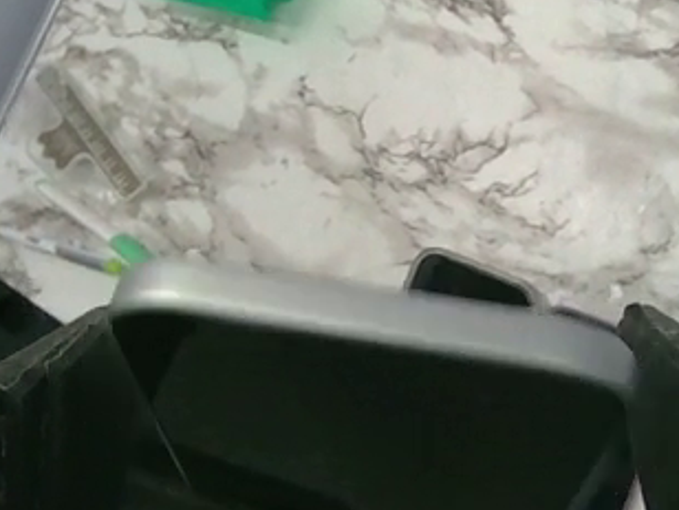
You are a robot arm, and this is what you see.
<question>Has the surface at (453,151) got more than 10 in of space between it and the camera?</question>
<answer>Yes</answer>
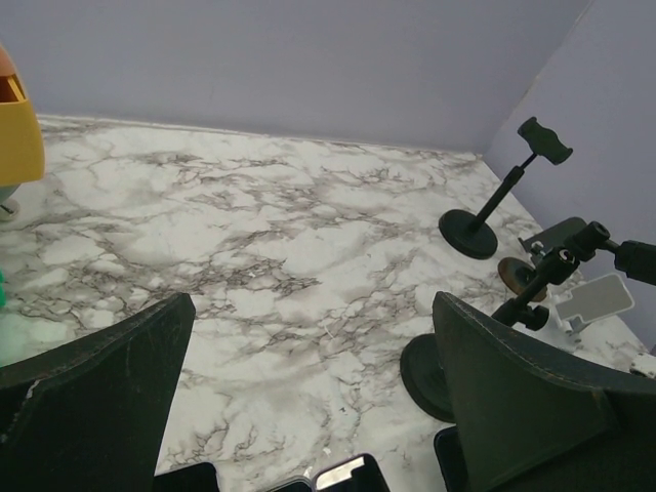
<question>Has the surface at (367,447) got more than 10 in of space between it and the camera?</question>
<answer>Yes</answer>
